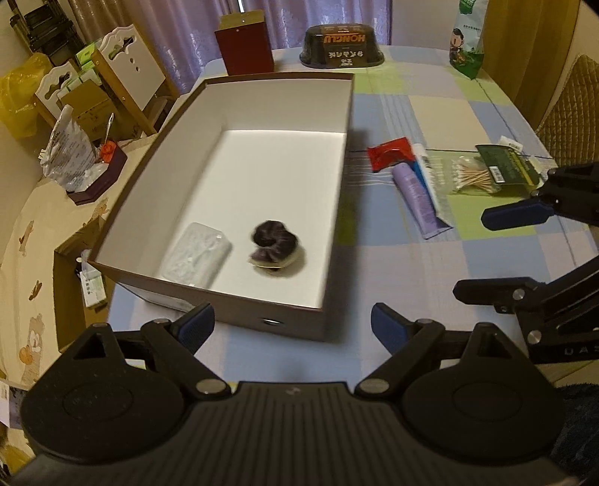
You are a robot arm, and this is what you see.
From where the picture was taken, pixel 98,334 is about 0.08 meters away.
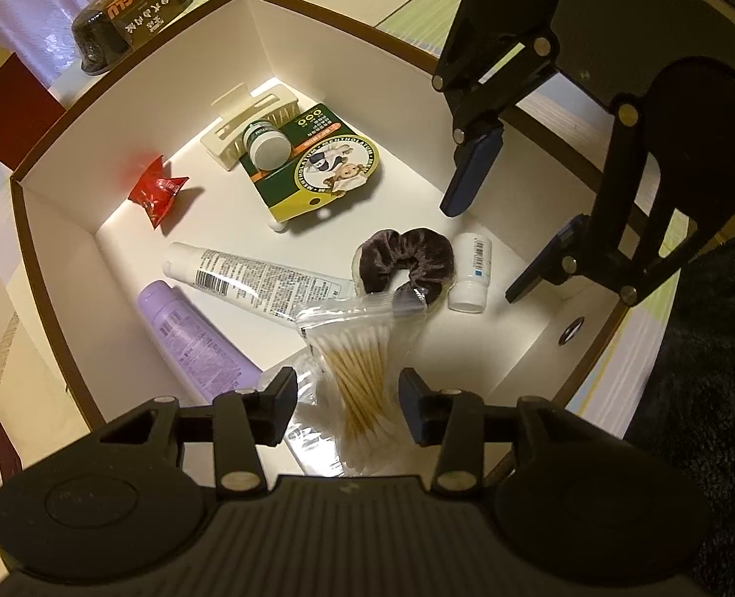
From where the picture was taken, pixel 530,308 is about 0.24 meters away.
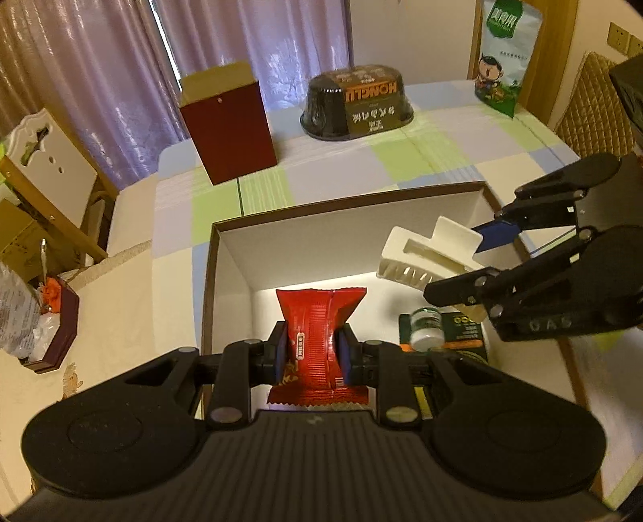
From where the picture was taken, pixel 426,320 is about 0.25 meters away.
